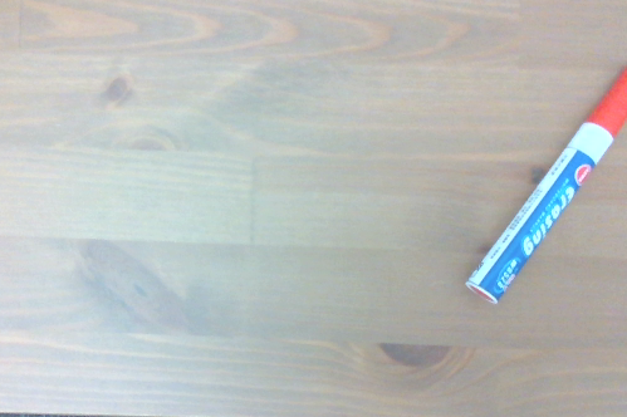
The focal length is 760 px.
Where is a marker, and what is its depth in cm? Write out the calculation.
Pixel: (584, 150)
Edge pixels: (548, 171), (576, 192)
Size in pixels = sqrt((576 - 548)**2 + (192 - 171)**2) = 35 px
Real size ~ 1.6 cm
Distance = focal length * real size / size in pixels = 760 * 1.6 / 35 = 34.7 cm
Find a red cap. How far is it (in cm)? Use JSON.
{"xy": [613, 111], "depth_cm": 35.5}
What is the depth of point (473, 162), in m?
0.37
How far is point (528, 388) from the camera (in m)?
0.36
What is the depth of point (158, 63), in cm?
37.3
